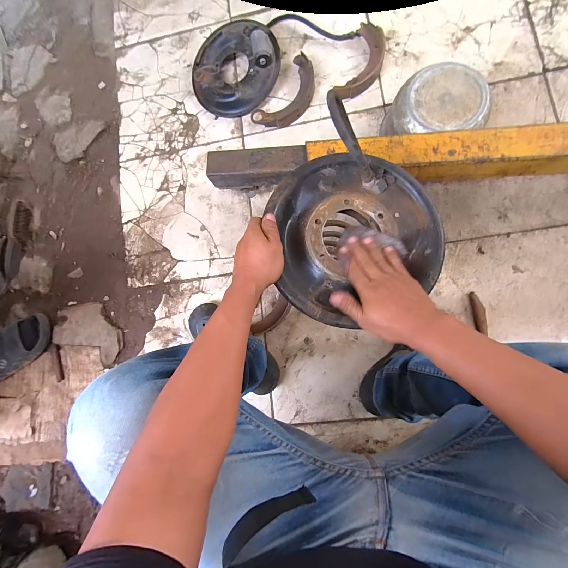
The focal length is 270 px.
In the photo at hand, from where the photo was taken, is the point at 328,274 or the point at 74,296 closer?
the point at 328,274

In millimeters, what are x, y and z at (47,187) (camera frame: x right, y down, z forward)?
(-758, -308, 870)

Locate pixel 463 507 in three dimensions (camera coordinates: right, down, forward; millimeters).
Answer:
(191, 238, 289)

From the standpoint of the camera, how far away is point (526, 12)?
69.7 centimetres

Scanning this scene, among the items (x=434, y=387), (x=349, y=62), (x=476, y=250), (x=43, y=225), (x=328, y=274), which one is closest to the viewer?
(x=328, y=274)

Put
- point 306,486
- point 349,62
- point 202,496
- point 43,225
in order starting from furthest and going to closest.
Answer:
1. point 43,225
2. point 349,62
3. point 306,486
4. point 202,496

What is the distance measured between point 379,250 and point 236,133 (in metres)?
0.63

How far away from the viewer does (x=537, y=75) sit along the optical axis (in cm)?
68.3

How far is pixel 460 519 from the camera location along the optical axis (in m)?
0.29

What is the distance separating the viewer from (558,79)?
674mm

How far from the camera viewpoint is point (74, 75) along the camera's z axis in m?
0.89

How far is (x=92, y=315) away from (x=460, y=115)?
3.452ft

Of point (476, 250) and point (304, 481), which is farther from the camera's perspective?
point (476, 250)

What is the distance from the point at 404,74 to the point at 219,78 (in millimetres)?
526

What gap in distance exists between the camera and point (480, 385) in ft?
0.86

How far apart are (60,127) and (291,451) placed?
113.5cm

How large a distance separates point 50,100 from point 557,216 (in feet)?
4.93

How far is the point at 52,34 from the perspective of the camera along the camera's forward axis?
3.066 ft

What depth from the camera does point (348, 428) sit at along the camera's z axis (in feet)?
2.18

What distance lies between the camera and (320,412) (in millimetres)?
677

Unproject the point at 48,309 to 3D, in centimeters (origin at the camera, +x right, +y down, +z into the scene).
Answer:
(-70.3, 7.8, 81.3)

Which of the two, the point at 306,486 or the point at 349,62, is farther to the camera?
the point at 349,62

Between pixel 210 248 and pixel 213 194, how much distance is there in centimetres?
15.6
